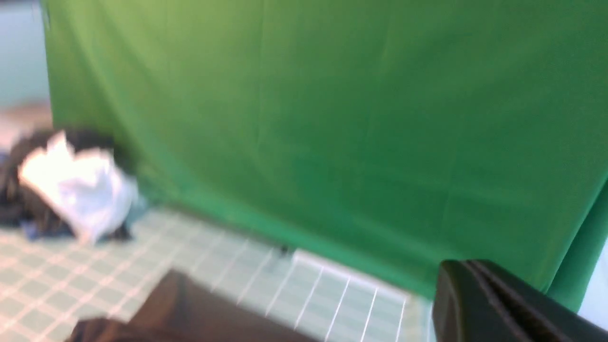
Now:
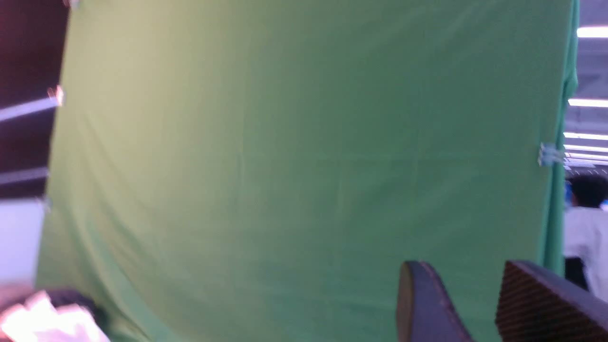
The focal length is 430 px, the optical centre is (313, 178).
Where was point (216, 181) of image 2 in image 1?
[235, 23]
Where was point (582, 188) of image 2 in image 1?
out of view
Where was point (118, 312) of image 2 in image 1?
[141, 156]
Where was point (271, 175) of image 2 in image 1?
[301, 21]
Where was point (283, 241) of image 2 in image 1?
[312, 103]
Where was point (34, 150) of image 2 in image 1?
out of view
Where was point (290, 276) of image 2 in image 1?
[317, 142]
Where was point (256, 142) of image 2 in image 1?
out of view
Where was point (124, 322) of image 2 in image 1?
[148, 165]
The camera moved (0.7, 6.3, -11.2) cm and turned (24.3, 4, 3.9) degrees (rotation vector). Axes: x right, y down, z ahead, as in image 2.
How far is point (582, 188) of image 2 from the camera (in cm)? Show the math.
Match in image 1: out of view, so can't triangulate
Depth by eye ~ 224.8 cm
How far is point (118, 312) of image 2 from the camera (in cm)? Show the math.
Match in image 1: (141, 156)
Lens distortion: small
Without the rotation = (141, 156) rotated by (-24.3, -4, -3.9) degrees = (95, 364)
Parallax in y = 364 - 312 = 52 px
Pixels from centre = 364 - 178 = 186 px
Depth = (focal length * move down - pixels from centre * move ahead) / parallax = (430 * 6.3 - 186 * (-11.2)) / 52 = (2709 - (-2083.2)) / 52 = 4792.2 / 52 = 92.2 cm
